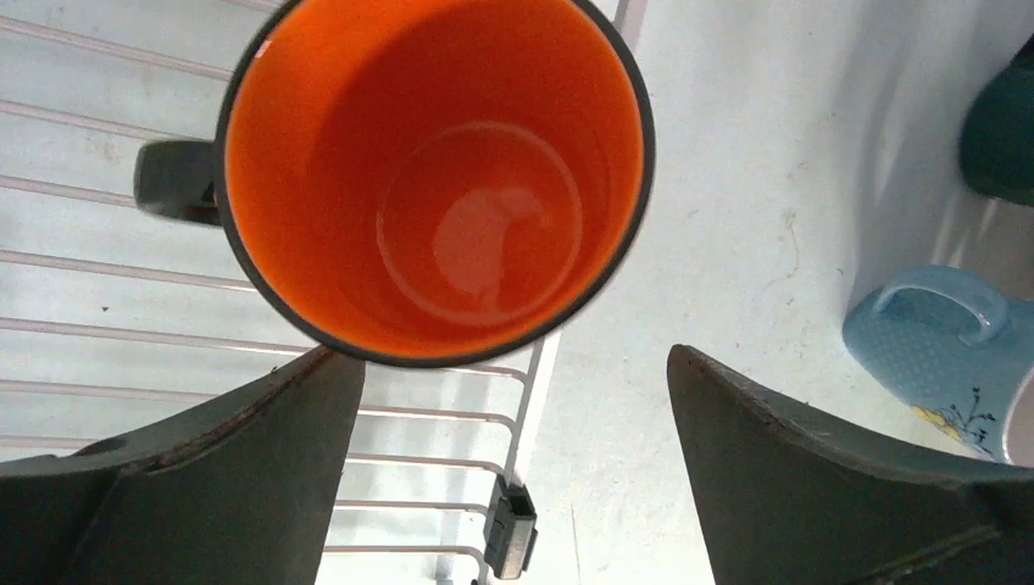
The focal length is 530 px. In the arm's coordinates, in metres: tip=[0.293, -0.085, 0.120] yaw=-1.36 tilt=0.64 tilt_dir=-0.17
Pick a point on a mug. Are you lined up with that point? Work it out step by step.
Mug: at (938, 335)
Where the gripper would land, going straight down: (454, 266)
Error right in the picture ≈ 0.239 m
Error up in the picture ≈ -0.039 m
Picture right, in the arm's axes = (cos(yaw), sin(yaw)) = (cos(-1.36), sin(-1.36)) = (0.209, -0.978)
Picture up, in the arm's axes = (-sin(yaw), cos(yaw)) = (0.978, 0.209)
Move = error right × picture right + error up × picture up = 0.239 × (0.209, -0.978) + (-0.039) × (0.978, 0.209) = (0.012, -0.242) m
New position = tip + move = (0.293, -0.085) + (0.012, -0.242) = (0.305, -0.327) m
Distance to move = √(0.012² + (-0.242)²) = 0.242 m
Lined up (within 0.02 m)? 0.242 ≥ 0.02, so no
